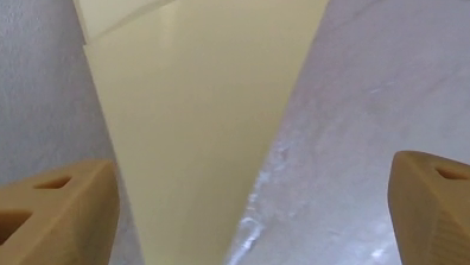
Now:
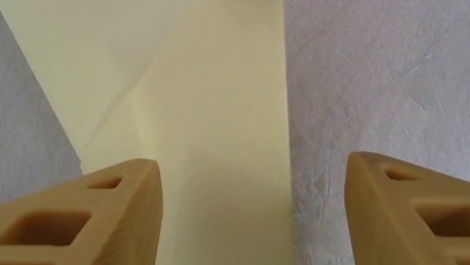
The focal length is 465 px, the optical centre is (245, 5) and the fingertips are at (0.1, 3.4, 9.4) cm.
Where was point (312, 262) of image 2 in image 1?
[264, 211]
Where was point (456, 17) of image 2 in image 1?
[415, 61]
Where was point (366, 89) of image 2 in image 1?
[338, 93]
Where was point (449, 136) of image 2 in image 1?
[386, 146]
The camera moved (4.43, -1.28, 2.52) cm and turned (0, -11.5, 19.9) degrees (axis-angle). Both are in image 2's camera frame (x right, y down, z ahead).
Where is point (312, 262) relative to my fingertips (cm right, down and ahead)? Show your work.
Match in image 1: (264, 211)
Lens distortion: small
Corrected for the turn = (264, 211) rotated by (0, 11.5, -19.9) degrees = (431, 184)
Shift in x = 431 - 312 = 119 px
Pixels from centre = 431 - 245 = 186 px
Depth = (focal length * move right - pixels from centre * move ahead) / shift = (465 * 4.43 - 186 * 2.52) / 119 = (2059.95 - 468.72) / 119 = 1591.23 / 119 = 13.4 cm
Right of the camera = (x - centre x) * depth / focal length = (312 - 245) * 13.4 / 465 = 1.9 cm
Down from the camera = (y - centre y) * depth / focal length = (262 - 5) * 13.4 / 465 = 7.4 cm
From the fingertips = (right, down, depth) - fingertips = (1.9, 7.4, 13.4) - (0.1, 3.4, 9.4) = (1.8, 4.0, 4.0) cm
Between the fingers? no
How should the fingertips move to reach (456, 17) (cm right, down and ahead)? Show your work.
Match in image 1: (415, 61)
Lens distortion: small
Corrected for the turn = (415, 61) rotated by (0, 11.5, -19.9) degrees = (539, -18)
Shift in x = 539 - 456 = 83 px
Pixels from centre = 539 - 245 = 294 px
Depth = (focal length * move right - pixels from centre * move ahead) / shift = (465 * 4.43 - 294 * 2.52) / 83 = (2059.95 - 740.88) / 83 = 1319.07 / 83 = 15.9 cm
Right of the camera = (x - centre x) * depth / focal length = (456 - 245) * 15.9 / 465 = 7.2 cm
Down from the camera = (y - centre y) * depth / focal length = (17 - 5) * 15.9 / 465 = 0.4 cm
From the fingertips = (right, down, depth) - fingertips = (7.2, 0.4, 15.9) - (0.1, 3.4, 9.4) = (7.1, -3.0, 6.5) cm
Between the fingers? no
